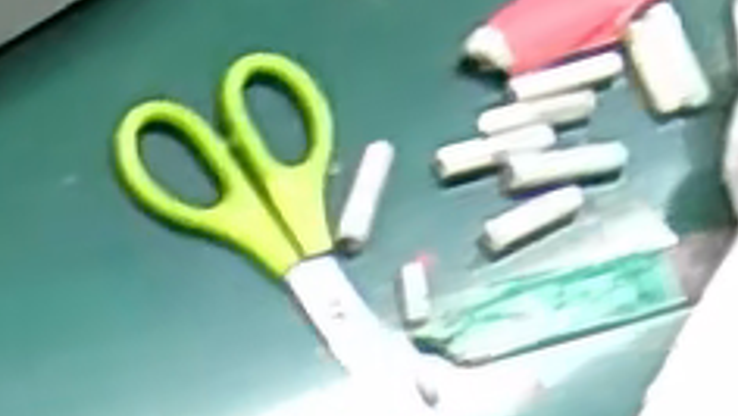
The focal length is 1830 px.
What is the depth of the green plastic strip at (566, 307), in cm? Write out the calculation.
Opposite edges: (416, 343), (681, 273)
Physical size ≈ 7.5 cm
Apparent size = sqrt((681 - 416)^2 + (343 - 273)^2) = 274 px
Depth = focal length * physical size / apparent size = 1830 * 7.5 / 274 = 50.1 cm
